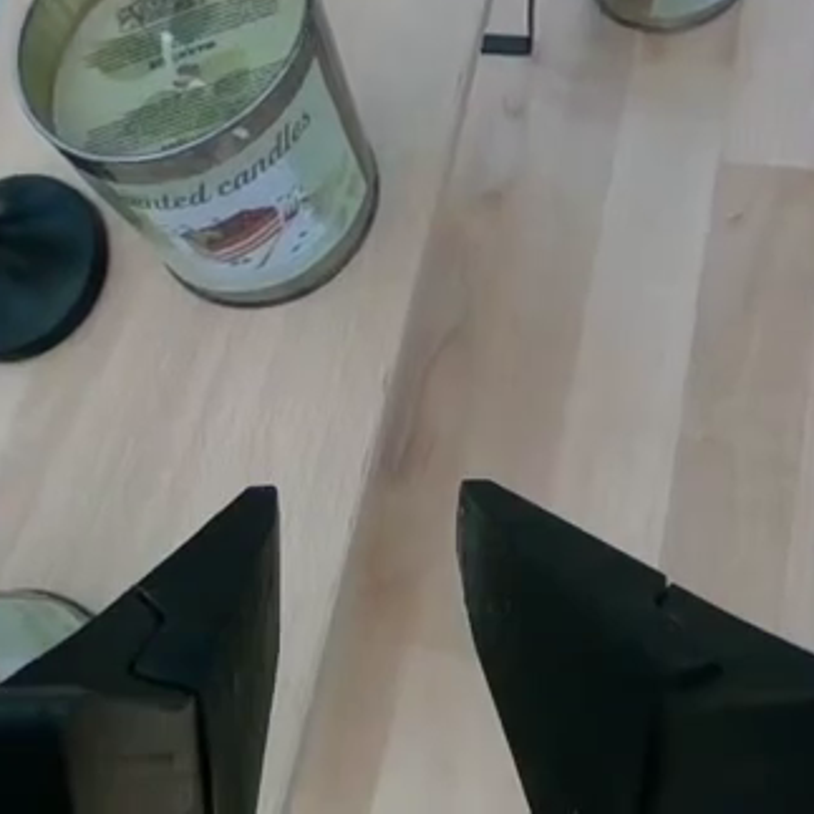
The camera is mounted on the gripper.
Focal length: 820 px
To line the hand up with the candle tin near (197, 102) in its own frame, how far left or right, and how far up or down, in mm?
left by 33; up by 49
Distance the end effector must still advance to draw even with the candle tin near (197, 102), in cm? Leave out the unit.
11.6
